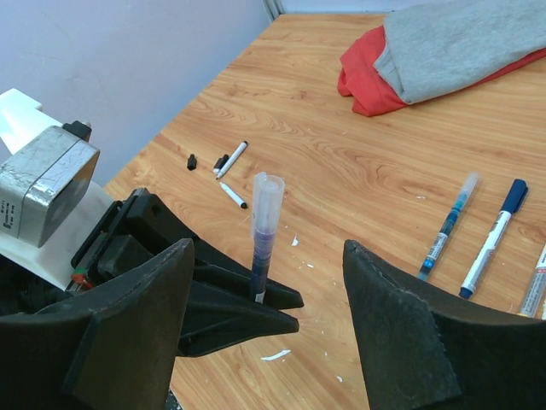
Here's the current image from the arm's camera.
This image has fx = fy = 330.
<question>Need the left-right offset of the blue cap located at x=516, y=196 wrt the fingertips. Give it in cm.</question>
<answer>25.5 centimetres right.</answer>
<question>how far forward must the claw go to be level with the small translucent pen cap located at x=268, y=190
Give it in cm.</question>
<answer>About 2.0 centimetres.</answer>
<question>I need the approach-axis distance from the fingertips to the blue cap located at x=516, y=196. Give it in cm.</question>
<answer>About 13.9 centimetres.</answer>
